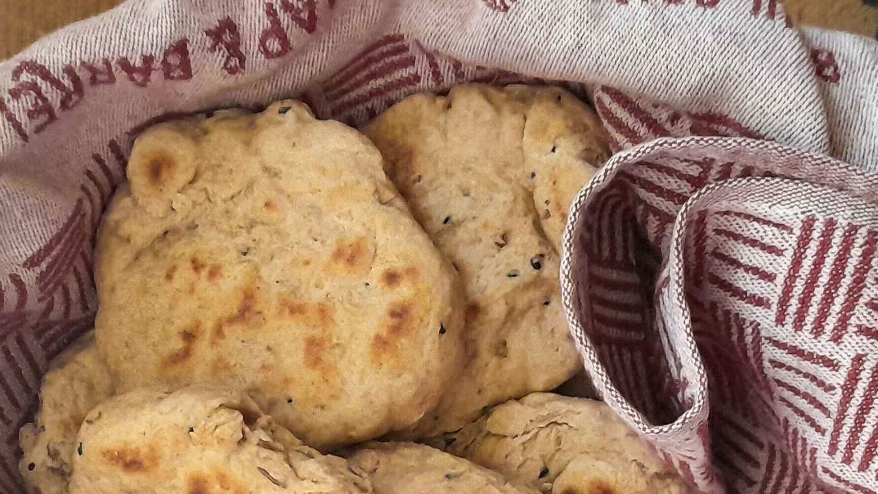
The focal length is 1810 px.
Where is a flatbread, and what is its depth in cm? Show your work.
Pixel: (275, 276)
Endpoints: (123, 187), (450, 375)
Size in the image = √((450 − 123)² + (375 − 187)²) = 377 px
Actual size ≈ 8.5 cm
Distance from the camera = focal length × actual size ÷ size in the image = 1810 × 8.5 ÷ 377 = 40.8 cm
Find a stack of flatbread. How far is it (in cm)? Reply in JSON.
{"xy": [356, 456], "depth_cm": 40.7}
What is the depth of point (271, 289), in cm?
40.5
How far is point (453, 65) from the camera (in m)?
0.418
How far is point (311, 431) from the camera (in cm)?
40.4
